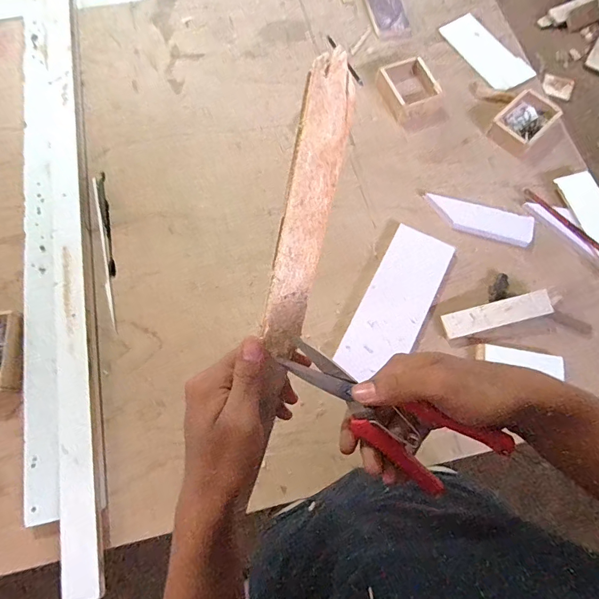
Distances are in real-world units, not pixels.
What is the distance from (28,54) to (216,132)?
1.568ft

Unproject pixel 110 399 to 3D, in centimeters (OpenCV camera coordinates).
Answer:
(-32.9, 17.5, 68.0)

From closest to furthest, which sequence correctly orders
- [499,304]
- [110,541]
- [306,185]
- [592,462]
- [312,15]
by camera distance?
[306,185]
[592,462]
[110,541]
[499,304]
[312,15]

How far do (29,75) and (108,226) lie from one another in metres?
0.417

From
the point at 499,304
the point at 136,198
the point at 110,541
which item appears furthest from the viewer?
the point at 136,198

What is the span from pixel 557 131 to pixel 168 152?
2.742ft

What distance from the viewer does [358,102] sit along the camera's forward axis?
877 millimetres

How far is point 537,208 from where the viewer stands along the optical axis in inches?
30.75

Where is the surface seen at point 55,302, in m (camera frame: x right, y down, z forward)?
(-0.436, 0.005, 0.699)

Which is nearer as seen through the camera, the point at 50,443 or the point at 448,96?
the point at 50,443

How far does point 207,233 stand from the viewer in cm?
78.3

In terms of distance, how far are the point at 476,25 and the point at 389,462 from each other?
3.554ft

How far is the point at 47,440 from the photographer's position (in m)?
0.629

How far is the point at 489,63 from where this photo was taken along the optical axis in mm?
958

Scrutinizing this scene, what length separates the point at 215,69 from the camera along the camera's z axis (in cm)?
91.3

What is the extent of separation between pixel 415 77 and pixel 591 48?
169.7cm

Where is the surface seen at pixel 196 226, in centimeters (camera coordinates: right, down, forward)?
(-20.8, -14.7, 78.9)

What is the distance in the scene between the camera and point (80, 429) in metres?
0.626

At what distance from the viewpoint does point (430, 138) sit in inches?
33.69

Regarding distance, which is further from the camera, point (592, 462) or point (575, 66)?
point (575, 66)

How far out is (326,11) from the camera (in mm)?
975

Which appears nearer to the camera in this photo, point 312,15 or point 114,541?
point 114,541

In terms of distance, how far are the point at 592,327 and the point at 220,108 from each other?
2.856 feet
